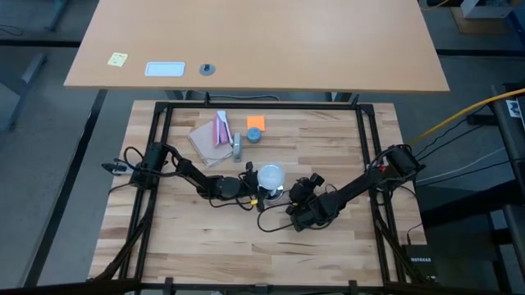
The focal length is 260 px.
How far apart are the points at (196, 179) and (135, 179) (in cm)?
24.8
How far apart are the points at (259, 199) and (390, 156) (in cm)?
43.3
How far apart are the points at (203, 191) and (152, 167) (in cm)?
21.9
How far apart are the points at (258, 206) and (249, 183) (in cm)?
9.0
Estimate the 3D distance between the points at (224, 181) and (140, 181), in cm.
30.6
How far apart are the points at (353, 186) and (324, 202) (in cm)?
11.2
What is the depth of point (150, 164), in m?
0.695
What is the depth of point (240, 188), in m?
0.913
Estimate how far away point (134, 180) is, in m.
0.899
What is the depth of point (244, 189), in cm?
90.5
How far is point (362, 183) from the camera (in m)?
0.706
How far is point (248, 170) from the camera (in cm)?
90.0
